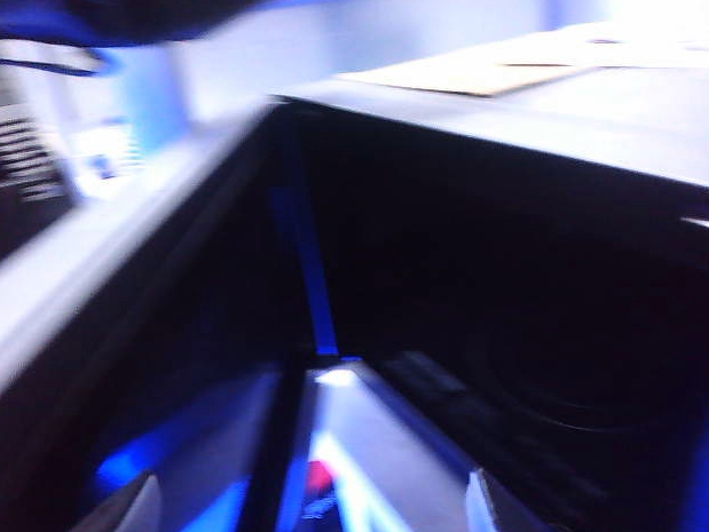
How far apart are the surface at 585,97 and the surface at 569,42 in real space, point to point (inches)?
I get 7.3 in.
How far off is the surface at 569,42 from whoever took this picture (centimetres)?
The surface at 569,42 sits about 41.0 cm away.
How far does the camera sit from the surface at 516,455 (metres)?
About 0.343 m from the camera.
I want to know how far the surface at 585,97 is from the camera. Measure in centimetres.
Roughly 25.9 cm from the viewpoint.
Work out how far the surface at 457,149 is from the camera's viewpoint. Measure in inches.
Roughly 9.2 in from the viewpoint.
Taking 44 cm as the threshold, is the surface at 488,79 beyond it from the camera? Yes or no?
No
